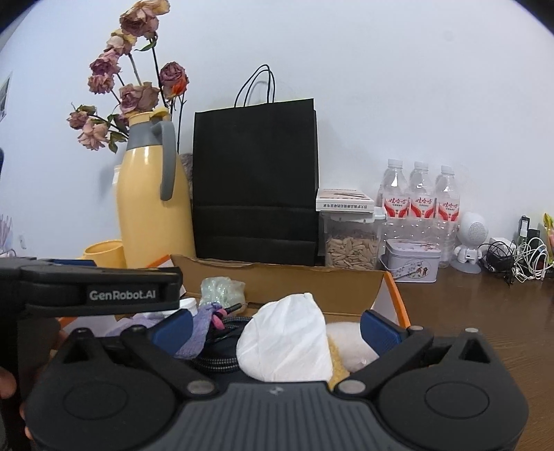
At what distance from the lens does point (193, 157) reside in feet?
1.589

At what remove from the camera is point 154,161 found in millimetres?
364

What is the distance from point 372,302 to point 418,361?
268mm

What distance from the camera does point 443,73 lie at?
401 mm

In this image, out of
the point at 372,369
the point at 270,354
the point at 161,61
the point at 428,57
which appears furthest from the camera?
the point at 161,61

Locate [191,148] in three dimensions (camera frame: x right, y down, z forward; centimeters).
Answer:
(-21.6, -25.3, 58.3)

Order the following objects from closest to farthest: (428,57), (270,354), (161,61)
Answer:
(270,354) < (428,57) < (161,61)

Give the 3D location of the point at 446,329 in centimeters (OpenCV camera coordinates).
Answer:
(23.2, 10.9, 28.8)

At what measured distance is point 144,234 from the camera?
1.253 feet

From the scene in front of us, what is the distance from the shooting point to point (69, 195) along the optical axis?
727 mm

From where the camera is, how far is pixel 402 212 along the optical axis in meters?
0.481

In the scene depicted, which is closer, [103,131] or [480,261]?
[103,131]

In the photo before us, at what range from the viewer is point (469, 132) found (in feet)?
1.416

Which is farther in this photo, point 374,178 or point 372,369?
point 374,178

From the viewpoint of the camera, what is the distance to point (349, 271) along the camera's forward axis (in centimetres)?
32.2

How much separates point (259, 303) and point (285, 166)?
9.60 inches

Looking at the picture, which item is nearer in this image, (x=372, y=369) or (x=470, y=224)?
(x=372, y=369)

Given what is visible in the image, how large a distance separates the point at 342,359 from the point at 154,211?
1.125ft

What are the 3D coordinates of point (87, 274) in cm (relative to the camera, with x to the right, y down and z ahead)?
(-8.5, 1.1, 9.2)

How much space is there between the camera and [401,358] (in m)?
0.067

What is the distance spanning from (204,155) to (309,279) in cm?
32.9

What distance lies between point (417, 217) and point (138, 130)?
1.823 feet

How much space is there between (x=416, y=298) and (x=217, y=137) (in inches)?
18.51
